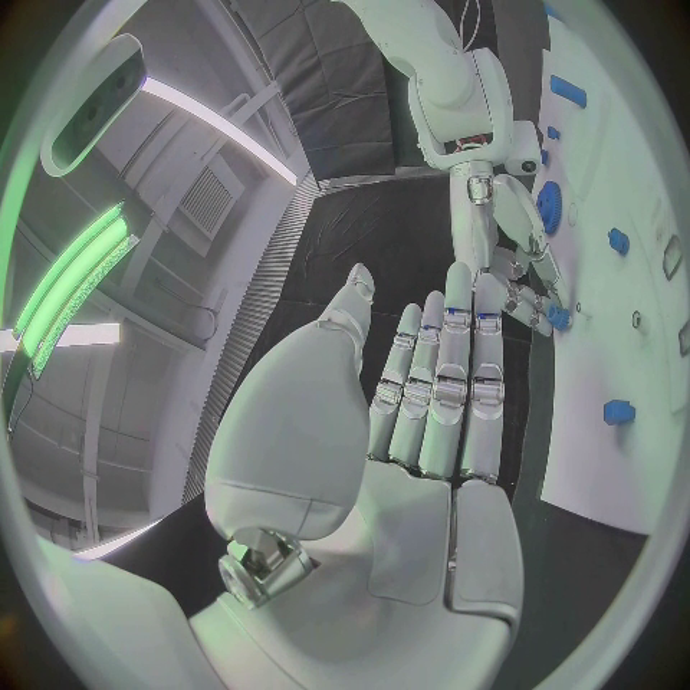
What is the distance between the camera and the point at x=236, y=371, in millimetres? Around 1271 millimetres.
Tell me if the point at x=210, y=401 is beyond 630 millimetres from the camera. Yep
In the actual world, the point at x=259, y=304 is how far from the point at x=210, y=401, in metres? 0.762 metres
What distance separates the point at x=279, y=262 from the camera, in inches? It's about 55.0 inches away.
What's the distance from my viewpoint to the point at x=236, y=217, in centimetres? About 175.1 centimetres.
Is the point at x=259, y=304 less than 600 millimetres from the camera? Nope
